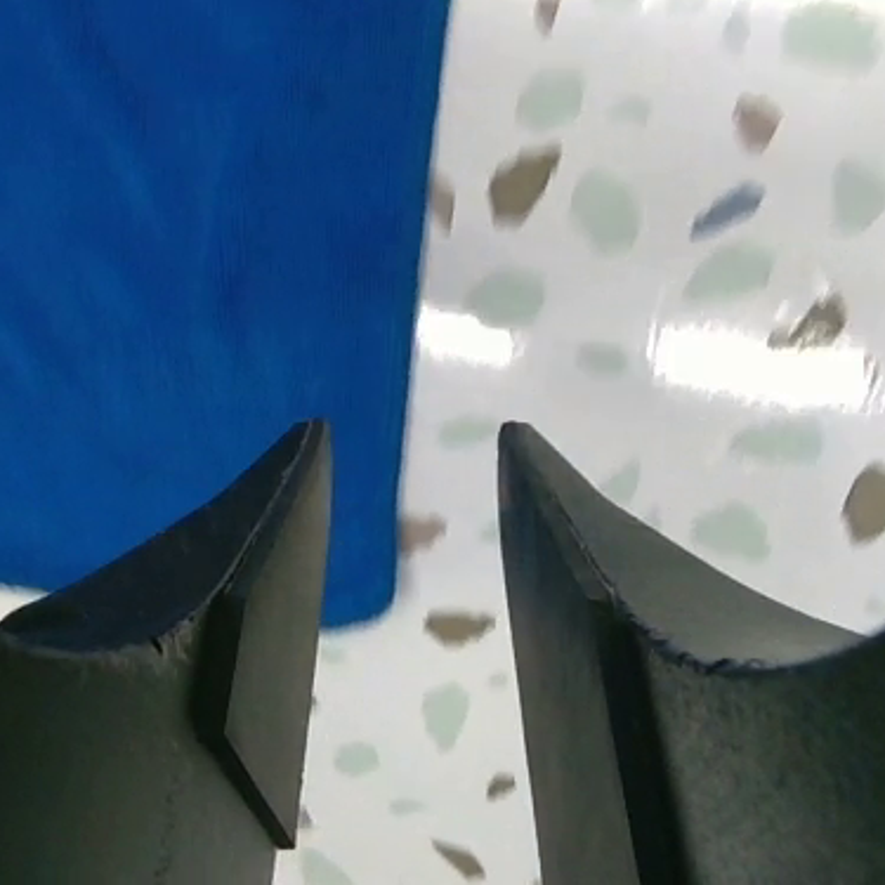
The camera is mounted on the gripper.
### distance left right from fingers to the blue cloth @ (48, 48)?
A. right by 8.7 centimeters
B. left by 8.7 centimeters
B

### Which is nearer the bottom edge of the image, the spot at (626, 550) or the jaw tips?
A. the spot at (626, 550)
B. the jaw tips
A

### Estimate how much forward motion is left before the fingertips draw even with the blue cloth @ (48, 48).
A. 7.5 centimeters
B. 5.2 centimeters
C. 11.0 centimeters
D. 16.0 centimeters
C

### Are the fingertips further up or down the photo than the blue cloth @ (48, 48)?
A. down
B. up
A

